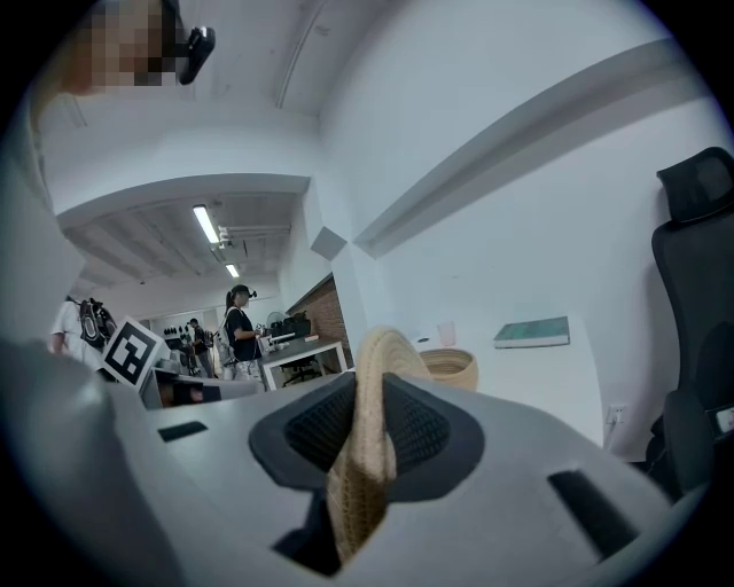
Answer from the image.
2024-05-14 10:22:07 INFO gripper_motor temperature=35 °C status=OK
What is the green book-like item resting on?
It is resting on the white table by the wall.
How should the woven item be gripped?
Gently, without crushing the weave.
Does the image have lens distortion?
Yes, it has a strong fisheye look with curved lines and dark corners.
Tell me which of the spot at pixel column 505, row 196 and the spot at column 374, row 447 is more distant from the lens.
The spot at pixel column 505, row 196
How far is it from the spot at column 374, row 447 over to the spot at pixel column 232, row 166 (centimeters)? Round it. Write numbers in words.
One hundred sixty-two centimetres
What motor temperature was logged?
The logged gripper motor temperature was 35 °C.
